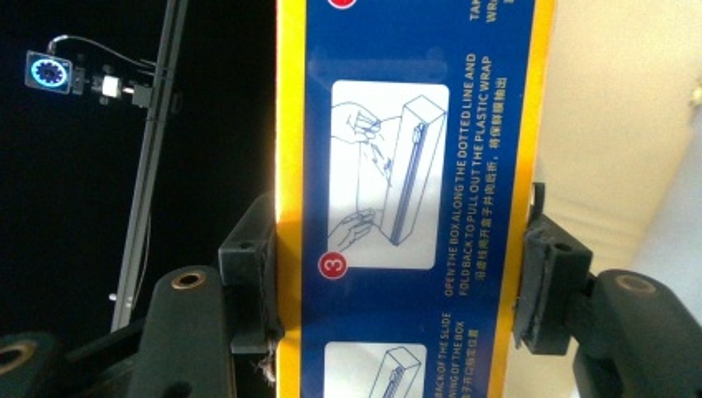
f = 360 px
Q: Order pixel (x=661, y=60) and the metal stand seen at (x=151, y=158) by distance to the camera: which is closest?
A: Pixel (x=661, y=60) is closest.
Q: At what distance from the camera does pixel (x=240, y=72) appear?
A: I'd estimate 896 mm.
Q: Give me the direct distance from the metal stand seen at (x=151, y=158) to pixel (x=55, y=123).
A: Approximately 196 mm.
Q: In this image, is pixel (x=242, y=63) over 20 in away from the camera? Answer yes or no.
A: Yes
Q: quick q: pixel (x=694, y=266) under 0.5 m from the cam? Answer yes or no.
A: Yes
